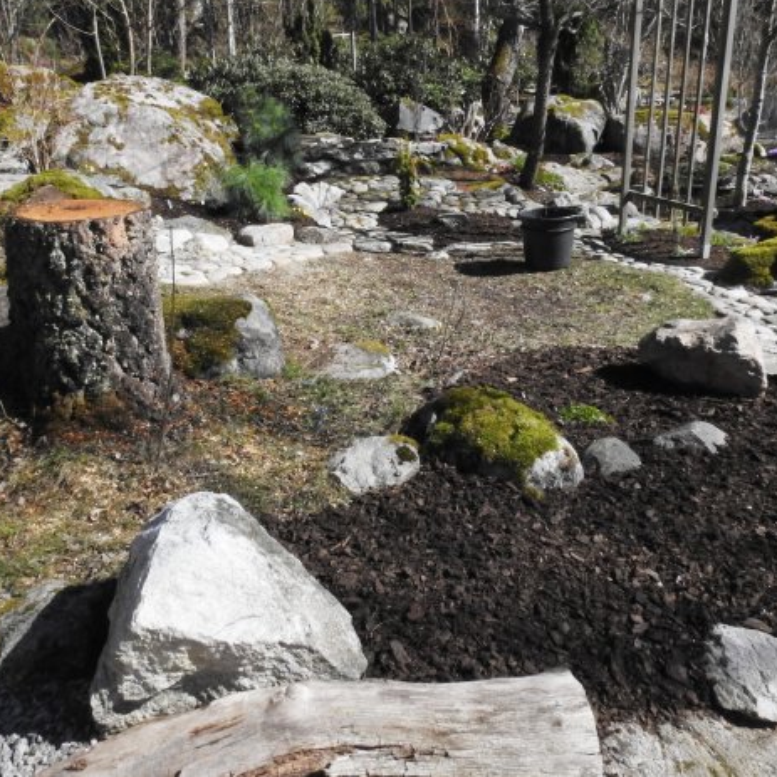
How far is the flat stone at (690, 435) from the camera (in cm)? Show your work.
Opposite edges: (654, 438), (727, 444)
Actual size ≈ 35.5 cm
Size in pixels = √((727 − 654)² + (444 − 438)²) = 73 px
Focal length ≈ 770 px
Distance from the camera = focal length × actual size ÷ size in pixels = 770 × 35.5 ÷ 73 = 374.5 cm
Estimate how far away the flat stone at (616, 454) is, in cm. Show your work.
Opposite edges: (583, 457), (640, 457)
Actual size ≈ 26.1 cm
Size in pixels = 640 − 583 = 57 px
Distance from the camera = focal length × actual size ÷ size in pixels = 770 × 26.1 ÷ 57 = 352.6 cm
